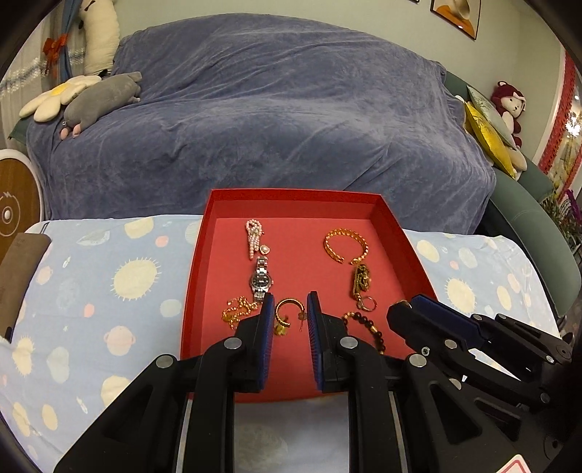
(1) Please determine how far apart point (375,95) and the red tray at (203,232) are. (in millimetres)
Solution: Somewhere around 1073 mm.
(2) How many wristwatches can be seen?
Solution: There is one wristwatch.
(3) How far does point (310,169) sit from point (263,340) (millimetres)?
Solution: 654 mm or so.
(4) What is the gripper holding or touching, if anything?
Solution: A thin gold ring-shaped piece of jewelry
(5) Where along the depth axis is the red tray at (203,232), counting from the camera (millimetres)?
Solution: Maybe 234 mm.
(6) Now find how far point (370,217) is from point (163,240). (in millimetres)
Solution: Straight line: 303 mm.
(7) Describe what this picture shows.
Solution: A black robotic gripper reaches over a red tray of assorted jewelry on a light blue dotted tablecloth, with a sofa draped in a grey-blue cover and some plush toys behind it.
